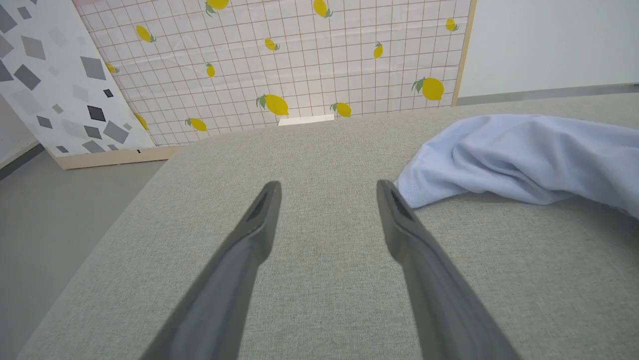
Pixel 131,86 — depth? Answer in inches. 34.9 inches
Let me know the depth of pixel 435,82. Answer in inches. 34.7 inches
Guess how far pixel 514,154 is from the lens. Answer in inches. 9.5 inches
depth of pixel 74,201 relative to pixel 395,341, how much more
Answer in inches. 31.7 inches
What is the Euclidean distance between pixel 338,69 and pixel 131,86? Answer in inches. 30.3 inches
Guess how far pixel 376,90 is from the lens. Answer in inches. 35.5 inches
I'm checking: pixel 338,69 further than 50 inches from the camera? no
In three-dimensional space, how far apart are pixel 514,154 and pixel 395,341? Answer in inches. 8.4 inches
